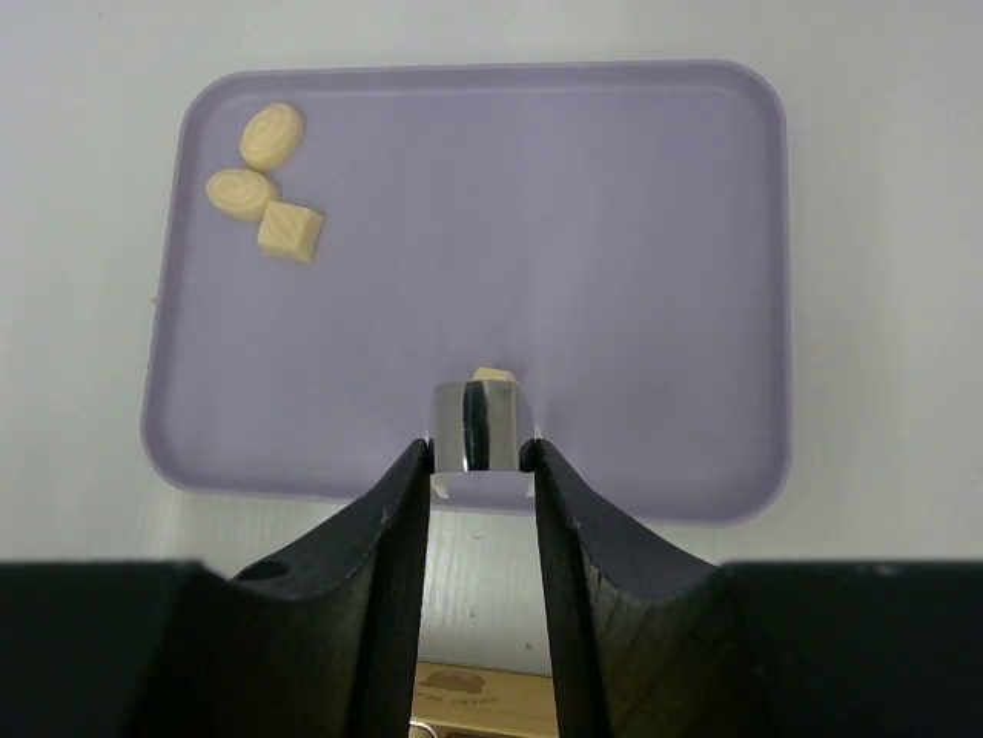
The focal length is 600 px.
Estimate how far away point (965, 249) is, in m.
0.273
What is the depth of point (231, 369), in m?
0.306
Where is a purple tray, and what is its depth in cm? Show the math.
Pixel: (615, 231)
Edge pixels: (158, 292), (790, 292)
Apparent span = 790 − 158 = 632 px
True span ≈ 31.2 cm
Distance = focal length × true span ÷ apparent span = 600 × 31.2 ÷ 632 = 29.6 cm
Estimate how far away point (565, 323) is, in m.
0.288
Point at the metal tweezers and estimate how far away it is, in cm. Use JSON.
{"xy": [479, 428], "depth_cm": 13.0}
